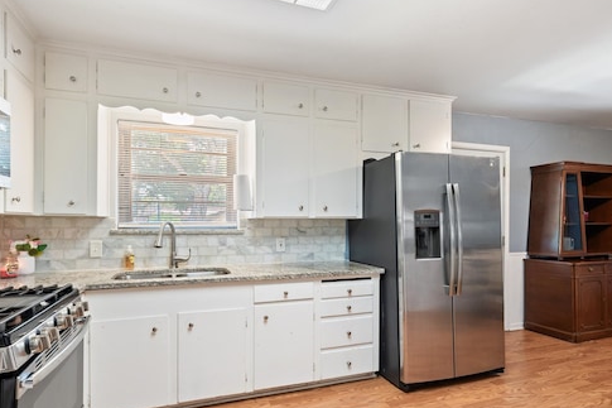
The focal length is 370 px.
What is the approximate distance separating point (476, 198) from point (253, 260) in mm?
1880

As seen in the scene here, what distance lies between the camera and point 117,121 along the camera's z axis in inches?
111

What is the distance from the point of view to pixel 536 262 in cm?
429

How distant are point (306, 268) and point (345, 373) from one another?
0.85m

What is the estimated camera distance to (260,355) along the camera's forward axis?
2.54 m

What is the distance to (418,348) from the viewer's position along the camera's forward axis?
273cm

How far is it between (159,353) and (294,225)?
1.53m

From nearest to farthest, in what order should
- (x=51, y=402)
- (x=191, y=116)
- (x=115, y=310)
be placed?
(x=51, y=402) → (x=115, y=310) → (x=191, y=116)

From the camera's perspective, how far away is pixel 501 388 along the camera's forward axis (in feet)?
9.14

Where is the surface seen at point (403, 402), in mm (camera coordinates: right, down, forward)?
(670, 1382, 2546)

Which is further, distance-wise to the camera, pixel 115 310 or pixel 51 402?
pixel 115 310

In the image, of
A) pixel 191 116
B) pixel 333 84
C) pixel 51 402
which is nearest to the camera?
pixel 51 402

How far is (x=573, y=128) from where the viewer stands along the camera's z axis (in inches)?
193

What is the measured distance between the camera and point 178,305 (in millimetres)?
2330

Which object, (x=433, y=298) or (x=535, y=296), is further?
(x=535, y=296)

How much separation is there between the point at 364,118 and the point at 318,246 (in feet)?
4.01

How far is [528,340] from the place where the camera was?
3.96 m

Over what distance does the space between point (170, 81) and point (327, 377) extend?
249 centimetres

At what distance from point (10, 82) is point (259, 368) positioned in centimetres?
232

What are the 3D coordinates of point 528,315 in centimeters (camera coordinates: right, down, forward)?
(258, 130, 439)

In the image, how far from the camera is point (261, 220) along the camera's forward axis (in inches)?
126

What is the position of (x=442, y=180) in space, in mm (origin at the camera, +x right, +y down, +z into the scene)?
(1034, -177, 2885)

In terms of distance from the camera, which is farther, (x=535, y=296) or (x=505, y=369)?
(x=535, y=296)
